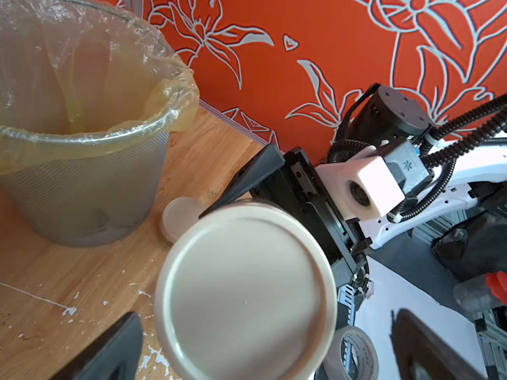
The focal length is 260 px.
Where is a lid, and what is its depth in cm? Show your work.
Location: (246, 302)
Endpoints: (161, 343), (330, 266)
Apparent size = √((330 − 161)² + (343 − 266)²) = 186 px
Physical size ≈ 7.7 cm
Depth = focal length × physical size ÷ apparent size = 260 × 7.7 ÷ 186 = 10.8 cm
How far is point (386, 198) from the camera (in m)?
0.16
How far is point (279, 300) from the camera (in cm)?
11.2
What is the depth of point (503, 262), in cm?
68.5
